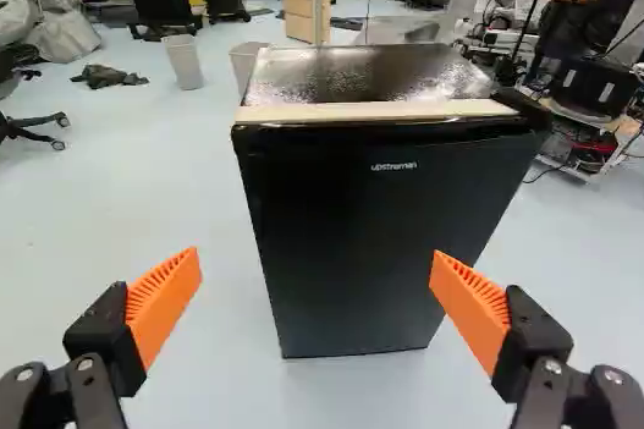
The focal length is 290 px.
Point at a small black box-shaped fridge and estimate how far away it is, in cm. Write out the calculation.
Position in the image: (368, 218)
Opposite edges: (248, 205), (515, 191)
Size in pixels = √((515 - 248)² + (205 - 191)²) = 267 px
Real size ≈ 45.9 cm
Distance from the camera = focal length × real size / size in pixels = 290 × 45.9 / 267 = 49.9 cm
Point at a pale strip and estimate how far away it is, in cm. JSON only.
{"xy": [374, 111], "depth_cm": 44.8}
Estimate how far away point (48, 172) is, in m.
1.672
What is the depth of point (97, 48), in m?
3.734
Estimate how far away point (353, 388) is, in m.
0.858
